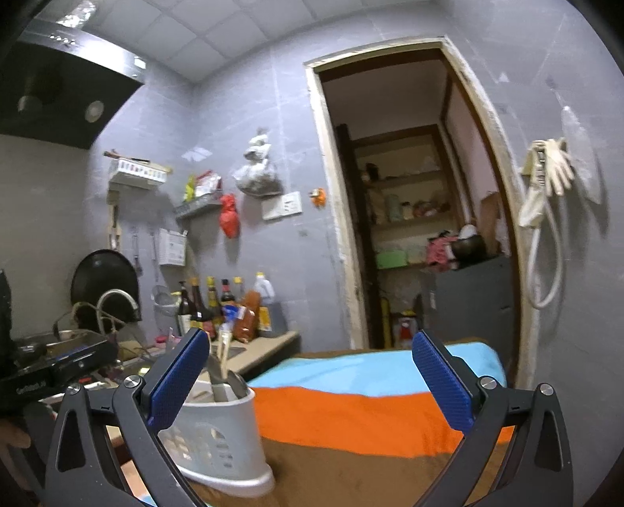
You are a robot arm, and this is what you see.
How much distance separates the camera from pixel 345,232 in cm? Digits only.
90.6
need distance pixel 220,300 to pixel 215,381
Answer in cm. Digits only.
84.2
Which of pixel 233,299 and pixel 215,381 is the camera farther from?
pixel 233,299
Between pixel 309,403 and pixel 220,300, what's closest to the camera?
pixel 309,403
